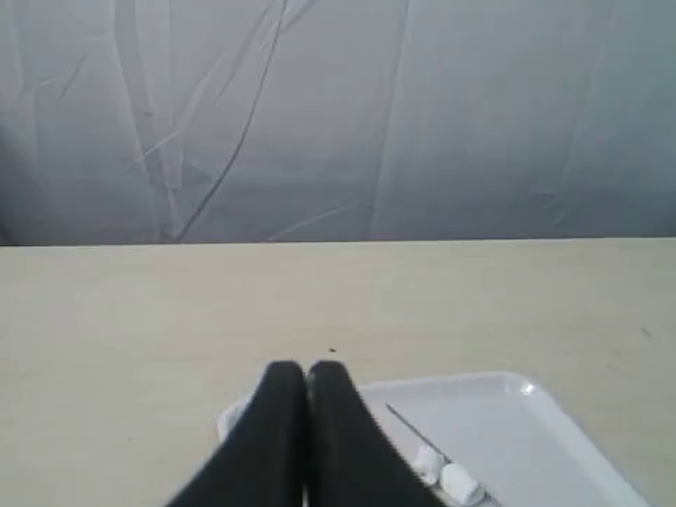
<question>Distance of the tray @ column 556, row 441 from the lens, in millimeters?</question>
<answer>It's about 519 millimeters away.</answer>
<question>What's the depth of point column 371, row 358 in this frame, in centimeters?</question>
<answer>58 centimeters.</answer>
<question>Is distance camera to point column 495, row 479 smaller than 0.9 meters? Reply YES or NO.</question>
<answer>YES</answer>
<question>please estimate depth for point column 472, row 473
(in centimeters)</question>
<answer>It's roughly 48 centimeters from the lens.</answer>
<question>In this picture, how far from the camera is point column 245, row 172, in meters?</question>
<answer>I'd estimate 0.82 meters.</answer>
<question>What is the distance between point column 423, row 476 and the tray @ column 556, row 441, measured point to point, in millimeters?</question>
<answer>I get 114 millimeters.</answer>
